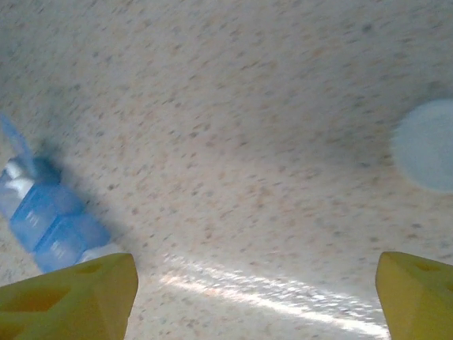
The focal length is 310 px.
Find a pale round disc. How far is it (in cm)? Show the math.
Pixel: (445, 145)
Edge pixels: (445, 99), (445, 192)
Size in the image = 192 − 99 = 93 px
True size ≈ 4.4 cm
Depth = focal length × true size ÷ size in the image = 310 × 4.4 ÷ 93 = 14.7 cm
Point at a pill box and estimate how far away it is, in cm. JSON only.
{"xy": [48, 217], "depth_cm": 19.5}
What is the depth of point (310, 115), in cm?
16.3
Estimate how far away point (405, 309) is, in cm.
7.8
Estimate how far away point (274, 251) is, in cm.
17.0
